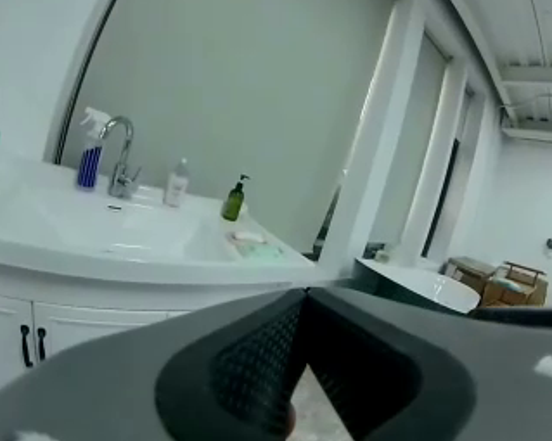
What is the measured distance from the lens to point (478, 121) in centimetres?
243.6

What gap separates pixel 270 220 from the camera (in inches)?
60.41

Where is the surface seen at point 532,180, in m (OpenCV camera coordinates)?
(3.800, -0.401, 2.825)

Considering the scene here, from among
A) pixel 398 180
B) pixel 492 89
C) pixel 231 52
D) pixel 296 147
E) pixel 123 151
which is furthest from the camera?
pixel 492 89

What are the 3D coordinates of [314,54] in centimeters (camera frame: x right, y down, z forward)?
(20.2, -93.1, 126.2)

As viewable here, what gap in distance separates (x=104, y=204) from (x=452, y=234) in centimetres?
323.5

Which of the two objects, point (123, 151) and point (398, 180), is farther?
point (398, 180)

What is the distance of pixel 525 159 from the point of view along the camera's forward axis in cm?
288.0

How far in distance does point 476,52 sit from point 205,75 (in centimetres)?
286.9

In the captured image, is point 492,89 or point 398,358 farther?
point 492,89

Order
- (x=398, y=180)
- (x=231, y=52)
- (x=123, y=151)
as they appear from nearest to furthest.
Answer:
(x=123, y=151)
(x=231, y=52)
(x=398, y=180)

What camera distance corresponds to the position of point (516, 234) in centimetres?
299.9

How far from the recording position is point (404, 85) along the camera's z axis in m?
1.496

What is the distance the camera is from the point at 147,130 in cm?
100.1

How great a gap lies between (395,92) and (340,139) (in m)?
0.503

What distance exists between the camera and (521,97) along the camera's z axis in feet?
7.848

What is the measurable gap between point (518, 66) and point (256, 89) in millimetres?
3172

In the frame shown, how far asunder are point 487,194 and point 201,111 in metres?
4.085

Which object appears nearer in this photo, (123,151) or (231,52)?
(123,151)

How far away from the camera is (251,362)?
0.078m

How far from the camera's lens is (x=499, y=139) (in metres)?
2.972

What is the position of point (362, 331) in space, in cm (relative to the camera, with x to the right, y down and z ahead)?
(2.5, 3.4, 7.4)

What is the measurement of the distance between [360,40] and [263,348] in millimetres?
1870
